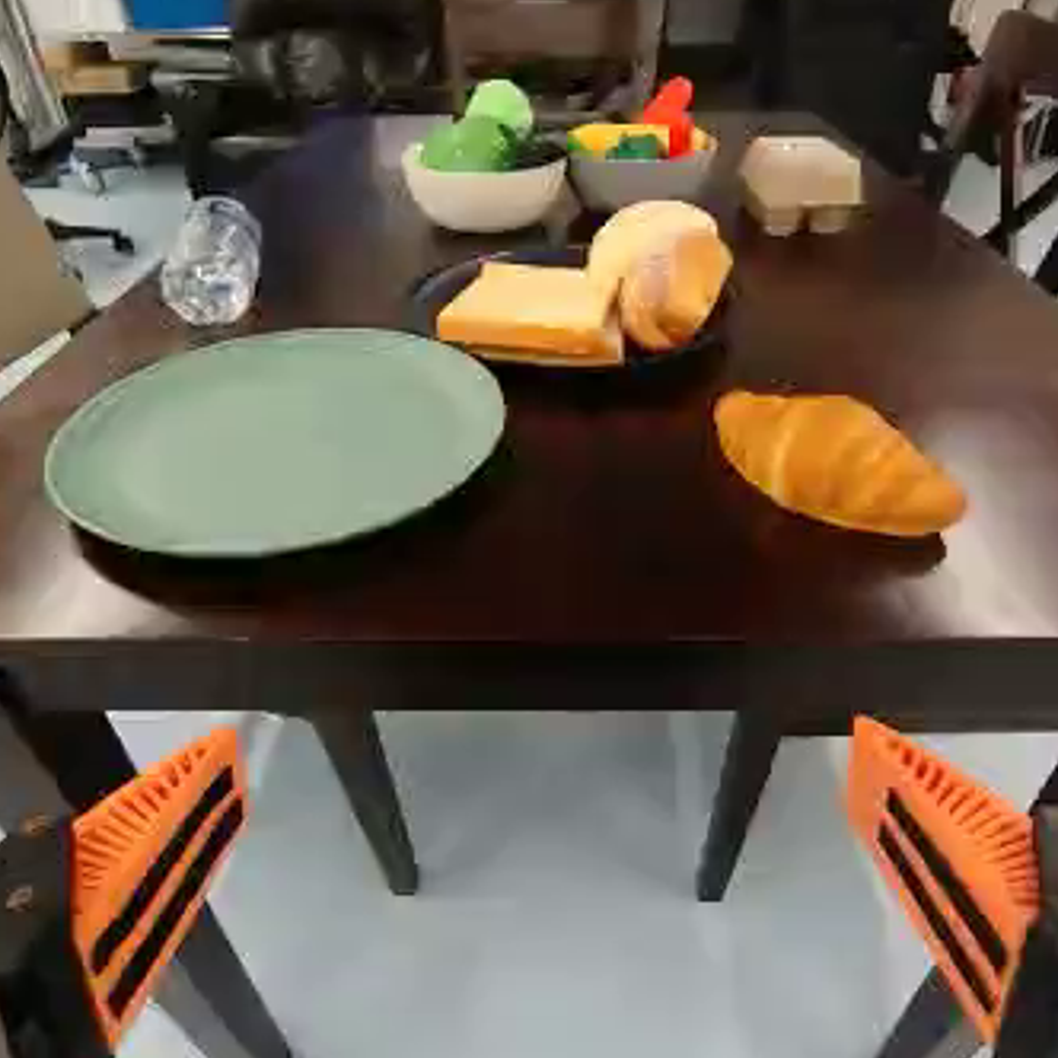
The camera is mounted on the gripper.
the croissant measured width (cm): 6.5
object length the croissant (cm): 12.8
the table or the green plate in front: table
the croissant distance to camera (cm): 37.5
